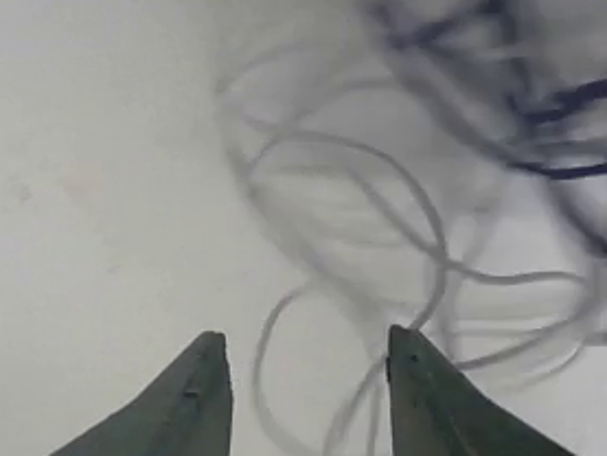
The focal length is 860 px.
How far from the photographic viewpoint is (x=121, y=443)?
0.094 meters

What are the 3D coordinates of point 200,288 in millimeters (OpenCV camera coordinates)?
(-27, 16, 224)

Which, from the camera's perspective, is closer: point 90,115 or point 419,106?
point 419,106

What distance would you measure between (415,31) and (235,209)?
0.217 feet

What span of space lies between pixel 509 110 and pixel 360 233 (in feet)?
0.158

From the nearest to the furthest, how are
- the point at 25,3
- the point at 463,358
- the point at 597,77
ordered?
1. the point at 597,77
2. the point at 25,3
3. the point at 463,358

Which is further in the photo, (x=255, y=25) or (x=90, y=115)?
(x=90, y=115)

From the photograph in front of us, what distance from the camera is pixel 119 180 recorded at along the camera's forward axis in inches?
7.93

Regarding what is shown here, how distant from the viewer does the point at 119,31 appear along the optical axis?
0.553 ft

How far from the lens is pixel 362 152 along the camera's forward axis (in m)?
0.172

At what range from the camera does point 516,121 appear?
0.512 ft

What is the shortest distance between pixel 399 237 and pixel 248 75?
0.049m

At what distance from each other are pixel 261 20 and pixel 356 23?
0.018m

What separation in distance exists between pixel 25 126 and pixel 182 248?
0.154ft

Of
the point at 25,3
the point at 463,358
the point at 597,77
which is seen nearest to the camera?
the point at 597,77

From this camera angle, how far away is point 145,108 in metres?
0.181

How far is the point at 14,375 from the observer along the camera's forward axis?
0.970ft

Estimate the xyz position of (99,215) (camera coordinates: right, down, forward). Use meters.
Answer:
(-0.051, -0.003, 0.213)

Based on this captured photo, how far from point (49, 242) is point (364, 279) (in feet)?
0.286

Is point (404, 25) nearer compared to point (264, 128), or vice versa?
point (404, 25)

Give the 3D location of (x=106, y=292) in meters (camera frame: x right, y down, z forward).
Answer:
(-0.055, 0.018, 0.239)

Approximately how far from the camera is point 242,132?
0.585 feet

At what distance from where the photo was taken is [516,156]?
0.162 meters
